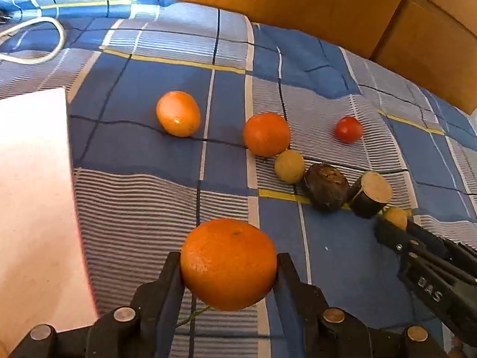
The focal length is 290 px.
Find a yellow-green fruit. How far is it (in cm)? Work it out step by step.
Location: (290, 164)
Opposite edges: (285, 182), (293, 151)
Size in pixels = √((293 − 285)² + (182 − 151)²) = 32 px
Physical size ≈ 2.6 cm
Distance = focal length × physical size ÷ size in pixels = 290 × 2.6 ÷ 32 = 23.6 cm
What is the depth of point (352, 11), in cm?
37.3
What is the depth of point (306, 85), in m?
0.320
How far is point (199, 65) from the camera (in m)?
0.296
